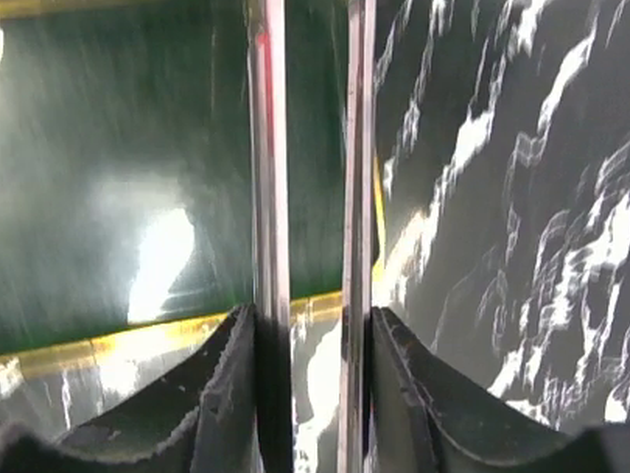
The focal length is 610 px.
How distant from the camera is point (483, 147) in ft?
1.196

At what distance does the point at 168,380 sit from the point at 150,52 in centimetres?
25.3

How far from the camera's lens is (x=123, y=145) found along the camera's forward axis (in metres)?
0.322

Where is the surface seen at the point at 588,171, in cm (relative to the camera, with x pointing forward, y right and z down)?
(38.2, 17.3, -4.1)

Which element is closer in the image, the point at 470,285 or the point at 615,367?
the point at 470,285

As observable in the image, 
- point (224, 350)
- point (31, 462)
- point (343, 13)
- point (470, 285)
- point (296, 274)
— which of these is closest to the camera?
point (31, 462)

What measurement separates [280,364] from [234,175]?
223mm

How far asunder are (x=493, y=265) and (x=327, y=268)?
10.9 cm

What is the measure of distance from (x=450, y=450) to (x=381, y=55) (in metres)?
0.302

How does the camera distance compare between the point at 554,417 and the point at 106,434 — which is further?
the point at 554,417

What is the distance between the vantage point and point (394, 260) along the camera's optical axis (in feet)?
1.224

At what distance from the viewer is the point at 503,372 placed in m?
0.410

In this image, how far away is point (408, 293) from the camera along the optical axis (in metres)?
0.381

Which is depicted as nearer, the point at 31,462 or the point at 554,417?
the point at 31,462

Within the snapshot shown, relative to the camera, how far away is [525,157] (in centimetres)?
37.1

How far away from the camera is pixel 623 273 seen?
0.407 metres

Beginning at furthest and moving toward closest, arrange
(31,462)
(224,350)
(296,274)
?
(296,274), (224,350), (31,462)

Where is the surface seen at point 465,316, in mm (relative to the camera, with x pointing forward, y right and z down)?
(393, 97, 52)

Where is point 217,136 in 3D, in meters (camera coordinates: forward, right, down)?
(0.330, -0.053, -0.054)

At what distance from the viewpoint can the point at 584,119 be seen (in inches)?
14.65

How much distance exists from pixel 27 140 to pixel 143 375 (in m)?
0.148

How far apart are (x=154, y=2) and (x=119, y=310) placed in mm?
167

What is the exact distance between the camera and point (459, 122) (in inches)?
14.09
